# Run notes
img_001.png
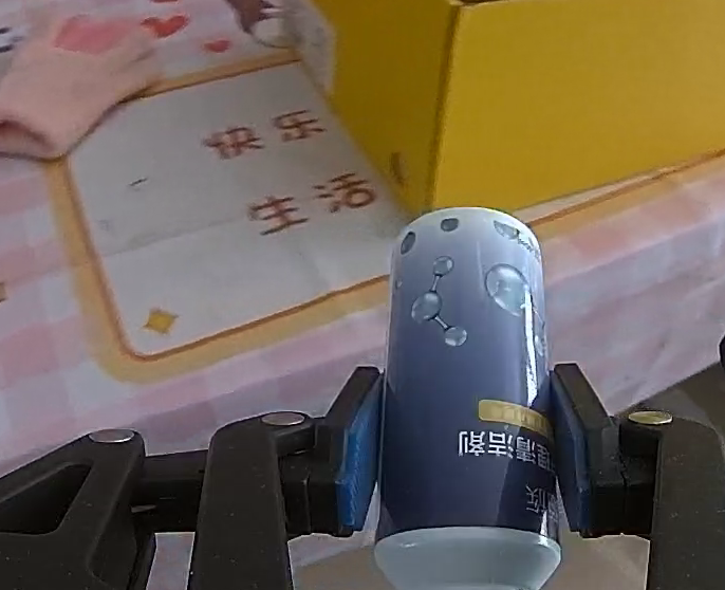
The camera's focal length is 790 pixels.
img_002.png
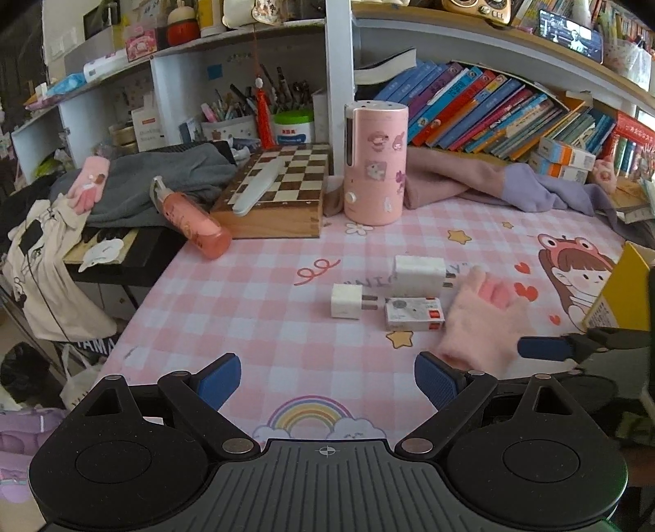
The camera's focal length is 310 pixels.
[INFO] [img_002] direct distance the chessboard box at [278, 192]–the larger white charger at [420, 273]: 0.222 metres
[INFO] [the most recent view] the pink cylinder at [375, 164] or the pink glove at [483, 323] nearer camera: the pink glove
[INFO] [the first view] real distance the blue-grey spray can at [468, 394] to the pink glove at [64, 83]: 0.373 metres
